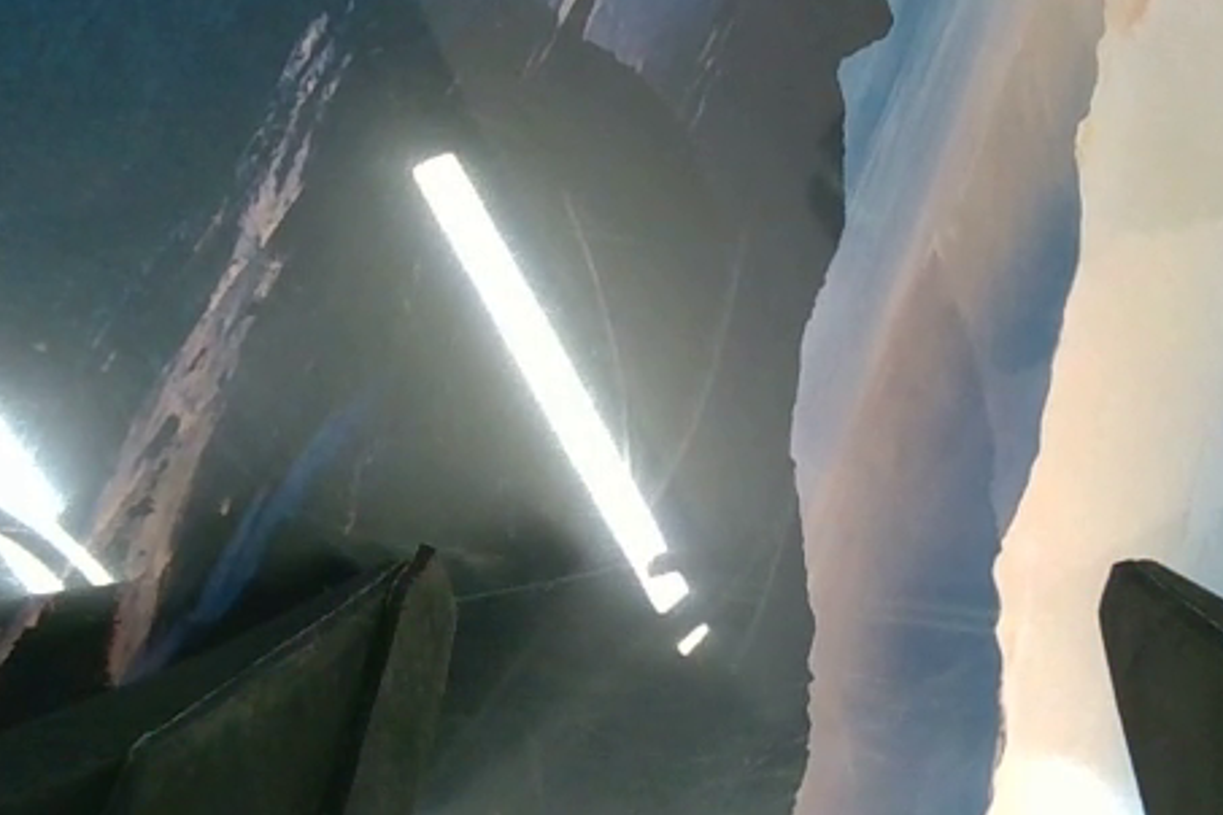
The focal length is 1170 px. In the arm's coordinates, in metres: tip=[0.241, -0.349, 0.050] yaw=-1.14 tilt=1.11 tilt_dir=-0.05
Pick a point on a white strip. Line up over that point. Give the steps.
White strip: at (525, 327)
Going straight down, the gripper lands at: (616, 560)
Error right in the picture ≈ -0.017 m
Error up in the picture ≈ 0.033 m
Picture right, in the arm's axes = (cos(yaw), sin(yaw)) = (cos(-1.14), sin(-1.14)) = (0.418, -0.909)
Picture up, in the arm's axes = (-sin(yaw), cos(yaw)) = (0.909, 0.418)
Move = error right × picture right + error up × picture up = -0.017 × (0.418, -0.909) + 0.033 × (0.909, 0.418) = (0.023, 0.029) m
Goal = tip + move = (0.241, -0.349) + (0.023, 0.029) = (0.264, -0.320) m
Length of the move = √(0.023² + 0.029²) = 0.037 m
Lined up already (within 0.02 m)? 0.037 ≥ 0.02, so no
